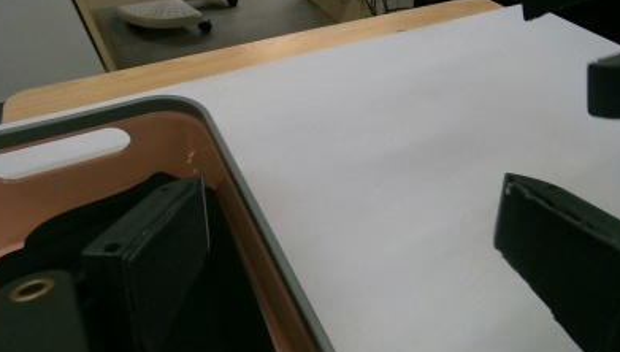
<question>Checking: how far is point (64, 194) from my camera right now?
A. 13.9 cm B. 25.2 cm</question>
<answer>B. 25.2 cm</answer>
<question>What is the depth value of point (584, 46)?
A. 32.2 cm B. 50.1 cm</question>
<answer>B. 50.1 cm</answer>
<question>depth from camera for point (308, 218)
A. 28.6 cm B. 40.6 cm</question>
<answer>A. 28.6 cm</answer>
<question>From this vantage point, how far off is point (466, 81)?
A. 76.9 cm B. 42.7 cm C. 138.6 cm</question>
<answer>B. 42.7 cm</answer>
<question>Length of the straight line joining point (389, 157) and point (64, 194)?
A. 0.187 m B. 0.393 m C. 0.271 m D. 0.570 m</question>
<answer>C. 0.271 m</answer>
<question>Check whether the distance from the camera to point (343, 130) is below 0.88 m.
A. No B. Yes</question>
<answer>B. Yes</answer>
